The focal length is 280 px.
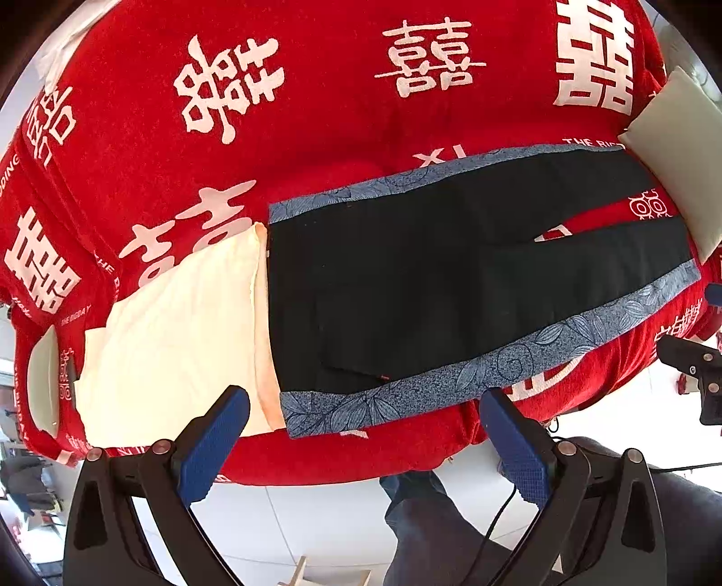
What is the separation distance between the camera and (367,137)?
452mm

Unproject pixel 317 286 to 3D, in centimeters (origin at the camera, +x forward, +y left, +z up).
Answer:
(39.8, 6.3, 3.1)

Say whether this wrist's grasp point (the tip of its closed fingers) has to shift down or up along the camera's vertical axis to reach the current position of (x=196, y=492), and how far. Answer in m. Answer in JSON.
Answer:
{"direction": "down", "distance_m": 0.024}

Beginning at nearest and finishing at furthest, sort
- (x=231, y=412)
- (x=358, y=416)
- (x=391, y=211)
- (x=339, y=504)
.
(x=231, y=412), (x=358, y=416), (x=391, y=211), (x=339, y=504)

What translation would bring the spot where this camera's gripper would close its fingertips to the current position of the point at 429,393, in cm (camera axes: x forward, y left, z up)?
(19.5, -8.3, -7.2)

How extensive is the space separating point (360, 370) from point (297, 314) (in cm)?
11.9

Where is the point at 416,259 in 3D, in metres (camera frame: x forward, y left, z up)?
(0.391, -0.079, 0.069)

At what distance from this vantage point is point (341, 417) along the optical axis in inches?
12.81

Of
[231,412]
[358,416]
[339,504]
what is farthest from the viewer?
[339,504]

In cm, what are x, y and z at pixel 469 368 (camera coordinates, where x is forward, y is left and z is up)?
(32.7, -13.6, -7.7)

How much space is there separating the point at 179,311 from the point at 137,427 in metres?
0.272

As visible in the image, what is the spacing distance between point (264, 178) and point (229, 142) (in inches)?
4.25

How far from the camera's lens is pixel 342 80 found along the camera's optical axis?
1.139 ft

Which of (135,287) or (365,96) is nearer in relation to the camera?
(365,96)

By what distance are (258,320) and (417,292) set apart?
236 mm

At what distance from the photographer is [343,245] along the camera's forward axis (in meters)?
0.417

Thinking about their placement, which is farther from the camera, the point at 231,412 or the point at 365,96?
the point at 365,96

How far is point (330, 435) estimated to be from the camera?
360 millimetres

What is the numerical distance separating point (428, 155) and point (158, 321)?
2.064 feet

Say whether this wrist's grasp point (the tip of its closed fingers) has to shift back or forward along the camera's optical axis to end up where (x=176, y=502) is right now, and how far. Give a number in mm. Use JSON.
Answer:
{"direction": "back", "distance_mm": 85}

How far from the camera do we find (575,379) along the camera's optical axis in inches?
12.68

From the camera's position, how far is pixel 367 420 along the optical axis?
0.324 metres

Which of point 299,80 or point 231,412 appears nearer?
point 231,412

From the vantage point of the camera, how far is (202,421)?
0.082 meters

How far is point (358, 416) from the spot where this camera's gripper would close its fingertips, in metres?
0.217

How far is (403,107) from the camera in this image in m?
0.402

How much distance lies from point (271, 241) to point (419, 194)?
262mm
